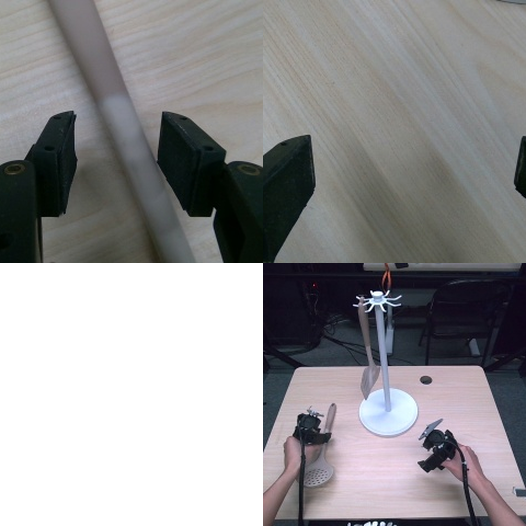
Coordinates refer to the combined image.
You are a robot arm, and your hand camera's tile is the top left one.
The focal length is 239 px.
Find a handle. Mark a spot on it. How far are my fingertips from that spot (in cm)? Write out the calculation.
Where the fingertips would meet: at (122, 135), depth ≈ 11.2 cm
Handle: at (89, 49), depth ≈ 11.9 cm
Ahead = object depth - fingertip depth = 11.9 - 11.2 = 0.7 cm
Right of the fingertips ≈ -1.6 cm
Down from the fingertips ≈ -4.3 cm
Straight-line distance = √(ahead² + right² + down²) = √(0.7² + (-1.6)² + (-4.3)²) = 4.6 cm
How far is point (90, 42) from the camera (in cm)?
12.1
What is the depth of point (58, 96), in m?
0.128
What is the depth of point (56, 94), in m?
0.128
